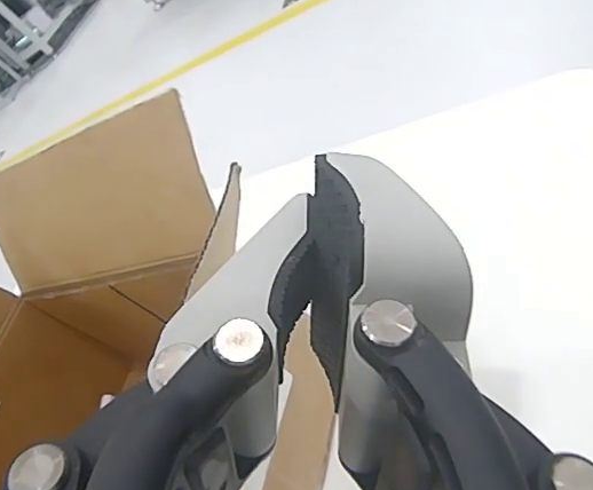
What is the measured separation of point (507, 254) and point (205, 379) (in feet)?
1.205

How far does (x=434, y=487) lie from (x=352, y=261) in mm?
40

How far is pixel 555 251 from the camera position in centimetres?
38.4

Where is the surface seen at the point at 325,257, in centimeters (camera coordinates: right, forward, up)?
(0.5, 11.2, -0.3)

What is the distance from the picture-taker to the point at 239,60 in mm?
2218

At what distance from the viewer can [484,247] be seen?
422mm

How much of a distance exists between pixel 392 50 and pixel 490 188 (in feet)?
4.423

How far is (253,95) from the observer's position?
2.007 meters

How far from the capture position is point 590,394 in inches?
12.99

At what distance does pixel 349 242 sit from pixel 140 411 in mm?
46

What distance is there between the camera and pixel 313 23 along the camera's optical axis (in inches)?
80.33

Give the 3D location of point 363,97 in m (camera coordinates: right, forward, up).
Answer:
(0.189, 1.626, 0.440)

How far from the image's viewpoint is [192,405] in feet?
0.259

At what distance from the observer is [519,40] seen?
1379mm

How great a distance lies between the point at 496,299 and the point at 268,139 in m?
1.482

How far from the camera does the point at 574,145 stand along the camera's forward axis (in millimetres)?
415

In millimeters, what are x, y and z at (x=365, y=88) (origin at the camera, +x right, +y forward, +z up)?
(199, 1643, 473)
